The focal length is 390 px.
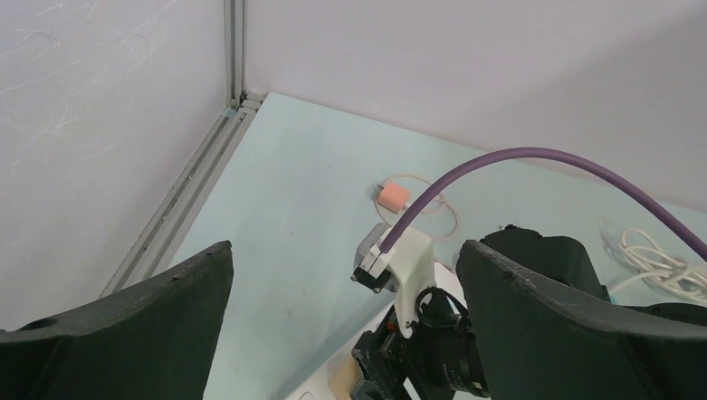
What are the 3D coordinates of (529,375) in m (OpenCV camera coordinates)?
(0.042, 0.042, 0.093)

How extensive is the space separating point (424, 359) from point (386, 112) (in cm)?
59.5

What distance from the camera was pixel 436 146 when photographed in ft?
2.66

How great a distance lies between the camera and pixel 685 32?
621 millimetres

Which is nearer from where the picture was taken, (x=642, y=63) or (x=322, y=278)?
(x=322, y=278)

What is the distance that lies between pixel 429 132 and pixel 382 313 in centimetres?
45.2

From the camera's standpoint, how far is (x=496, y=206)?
2.383ft

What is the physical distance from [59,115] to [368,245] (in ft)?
1.05

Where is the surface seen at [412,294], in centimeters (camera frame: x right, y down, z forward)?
(4.4, 7.1, 29.4)

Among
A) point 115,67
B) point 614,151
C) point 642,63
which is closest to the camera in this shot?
point 115,67

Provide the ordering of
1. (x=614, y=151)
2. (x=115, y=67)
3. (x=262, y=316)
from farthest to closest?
(x=614, y=151)
(x=262, y=316)
(x=115, y=67)

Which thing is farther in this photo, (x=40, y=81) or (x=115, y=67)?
(x=115, y=67)

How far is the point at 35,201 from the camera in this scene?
359 millimetres

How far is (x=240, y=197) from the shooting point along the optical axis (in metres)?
0.61

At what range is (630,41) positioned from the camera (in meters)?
0.64

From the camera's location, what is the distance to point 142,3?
44.2 centimetres

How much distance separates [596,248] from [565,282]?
610mm

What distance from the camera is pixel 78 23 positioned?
355 mm

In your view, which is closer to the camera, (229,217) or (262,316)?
(262,316)

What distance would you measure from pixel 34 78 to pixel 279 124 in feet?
1.46

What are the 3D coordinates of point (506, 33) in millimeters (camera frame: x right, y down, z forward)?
(260, -284, 663)

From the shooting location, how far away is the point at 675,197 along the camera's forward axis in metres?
0.85

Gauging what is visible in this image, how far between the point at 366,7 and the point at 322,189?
0.32m
